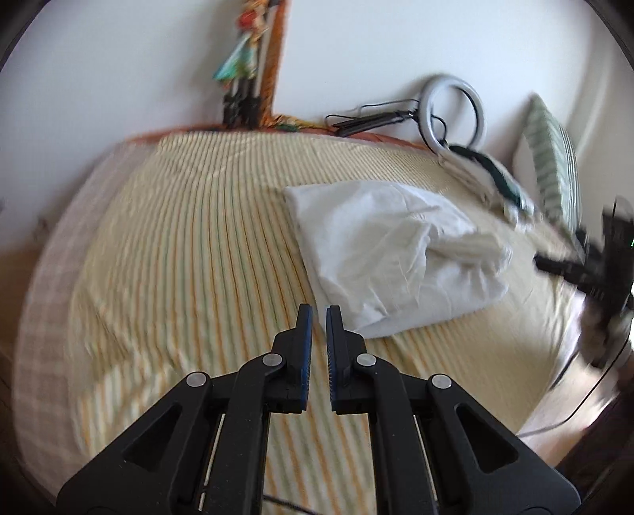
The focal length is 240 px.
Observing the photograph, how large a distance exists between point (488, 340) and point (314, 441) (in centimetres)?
18.9

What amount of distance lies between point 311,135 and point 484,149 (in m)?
0.674

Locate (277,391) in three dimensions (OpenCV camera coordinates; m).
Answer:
(-0.013, 0.044, 0.067)

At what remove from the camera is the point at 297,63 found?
0.394 m

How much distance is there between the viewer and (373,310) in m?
0.168

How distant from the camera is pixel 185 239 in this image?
0.699 feet

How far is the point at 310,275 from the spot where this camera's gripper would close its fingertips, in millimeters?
73

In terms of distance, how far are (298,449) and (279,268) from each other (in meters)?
0.145

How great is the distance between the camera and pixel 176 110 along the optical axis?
1.290ft

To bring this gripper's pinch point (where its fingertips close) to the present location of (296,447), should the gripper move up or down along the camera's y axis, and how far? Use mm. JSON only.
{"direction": "down", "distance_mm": 87}

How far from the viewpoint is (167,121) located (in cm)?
40.3

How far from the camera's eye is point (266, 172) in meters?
0.314

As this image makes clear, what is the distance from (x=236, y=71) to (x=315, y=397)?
1.578ft

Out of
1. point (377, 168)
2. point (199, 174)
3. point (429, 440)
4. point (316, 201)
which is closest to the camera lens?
point (429, 440)

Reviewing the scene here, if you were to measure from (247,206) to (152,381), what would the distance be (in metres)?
0.198

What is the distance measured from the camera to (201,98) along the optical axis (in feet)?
1.302

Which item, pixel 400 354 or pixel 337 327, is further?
pixel 400 354

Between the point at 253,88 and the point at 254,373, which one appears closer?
the point at 254,373

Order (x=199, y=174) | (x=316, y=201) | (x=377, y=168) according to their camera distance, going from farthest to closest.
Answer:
(x=377, y=168) → (x=199, y=174) → (x=316, y=201)

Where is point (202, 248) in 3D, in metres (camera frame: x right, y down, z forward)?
(-0.107, -0.002, 0.209)

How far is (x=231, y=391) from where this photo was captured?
67mm

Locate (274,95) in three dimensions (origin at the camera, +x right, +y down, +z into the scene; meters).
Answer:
(-0.092, -0.329, 0.436)

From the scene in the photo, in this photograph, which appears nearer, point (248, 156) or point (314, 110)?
point (248, 156)

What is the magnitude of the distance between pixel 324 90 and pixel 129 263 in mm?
496

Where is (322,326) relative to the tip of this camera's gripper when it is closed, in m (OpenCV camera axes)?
(0.004, 0.021, 0.046)

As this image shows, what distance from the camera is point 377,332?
17.4cm

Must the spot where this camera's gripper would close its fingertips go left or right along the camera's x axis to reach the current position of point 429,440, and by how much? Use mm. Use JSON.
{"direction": "right", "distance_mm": 34}
